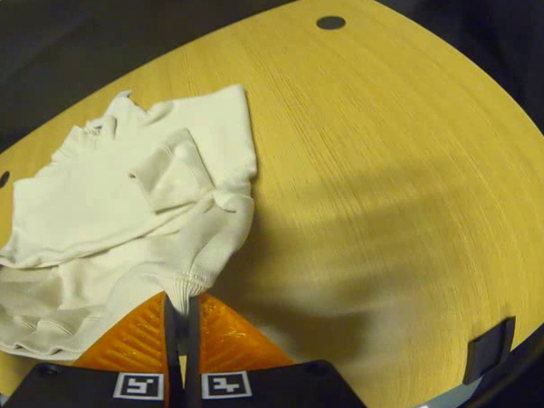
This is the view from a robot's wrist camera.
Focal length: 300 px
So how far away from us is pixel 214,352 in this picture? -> 0.094 meters
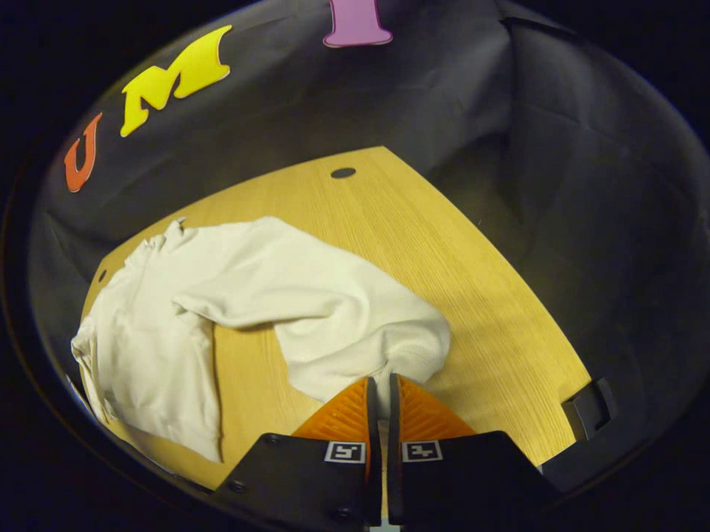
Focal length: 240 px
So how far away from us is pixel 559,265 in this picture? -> 0.459 meters
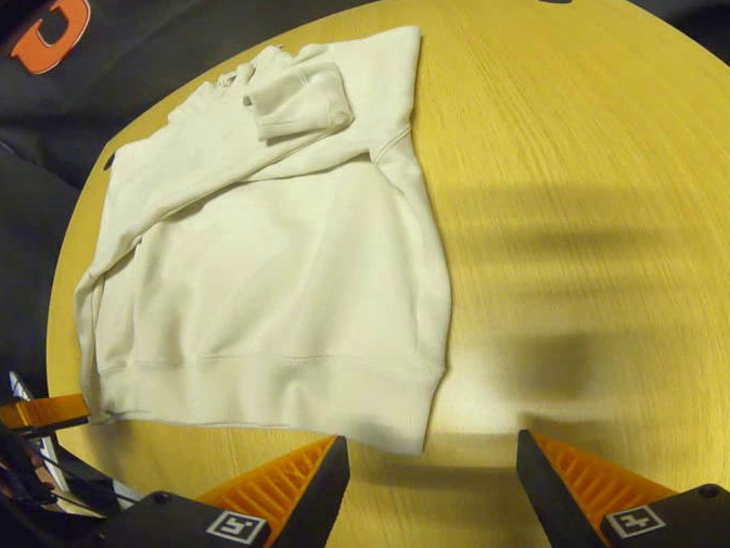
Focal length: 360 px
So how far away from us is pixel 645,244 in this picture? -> 0.148 meters
